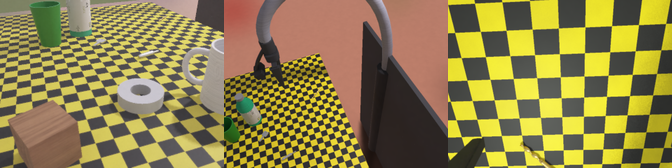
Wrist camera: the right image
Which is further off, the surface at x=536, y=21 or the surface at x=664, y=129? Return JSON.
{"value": "surface at x=664, y=129"}
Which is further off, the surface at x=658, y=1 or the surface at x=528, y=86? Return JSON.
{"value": "surface at x=528, y=86"}
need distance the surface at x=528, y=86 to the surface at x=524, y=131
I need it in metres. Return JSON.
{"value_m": 0.059}
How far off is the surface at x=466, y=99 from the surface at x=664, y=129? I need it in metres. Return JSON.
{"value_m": 0.225}
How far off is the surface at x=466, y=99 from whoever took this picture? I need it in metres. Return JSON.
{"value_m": 0.206}
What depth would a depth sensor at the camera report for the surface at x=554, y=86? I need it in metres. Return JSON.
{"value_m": 0.200}
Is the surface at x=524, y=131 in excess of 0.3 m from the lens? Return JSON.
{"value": false}
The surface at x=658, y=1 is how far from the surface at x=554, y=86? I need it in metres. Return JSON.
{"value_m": 0.122}
